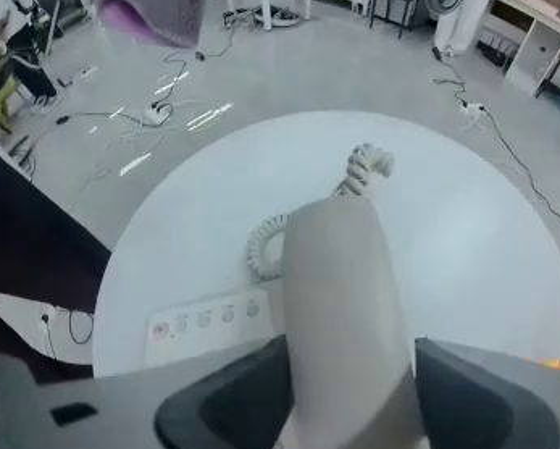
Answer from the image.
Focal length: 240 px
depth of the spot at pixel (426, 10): 195.5 cm
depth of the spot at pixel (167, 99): 163.2 cm
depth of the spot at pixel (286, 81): 156.7 cm
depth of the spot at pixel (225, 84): 163.2 cm
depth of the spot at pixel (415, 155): 26.6 cm
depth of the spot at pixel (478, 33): 152.2 cm
